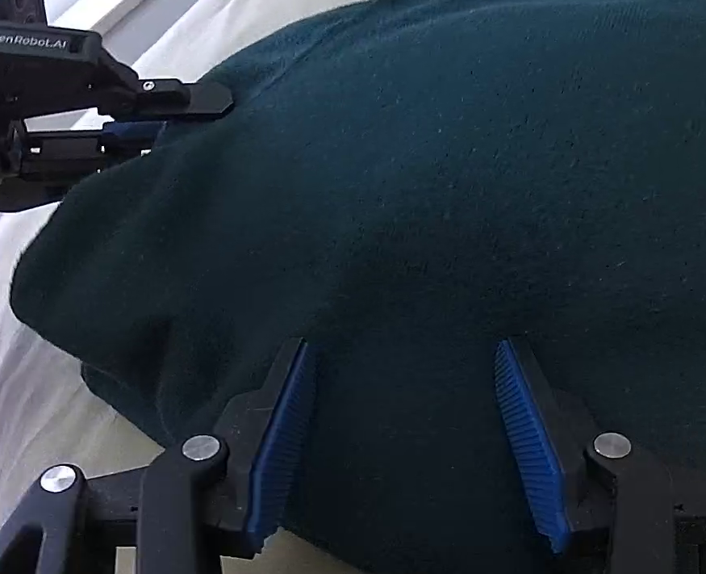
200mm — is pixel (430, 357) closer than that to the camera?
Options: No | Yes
Yes
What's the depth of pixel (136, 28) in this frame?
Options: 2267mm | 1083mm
1083mm
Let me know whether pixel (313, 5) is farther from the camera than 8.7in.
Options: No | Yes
Yes
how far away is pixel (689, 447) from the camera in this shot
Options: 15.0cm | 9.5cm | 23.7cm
9.5cm
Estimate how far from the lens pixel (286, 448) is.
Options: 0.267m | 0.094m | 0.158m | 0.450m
0.094m
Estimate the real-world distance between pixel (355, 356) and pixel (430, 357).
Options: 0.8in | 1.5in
0.8in
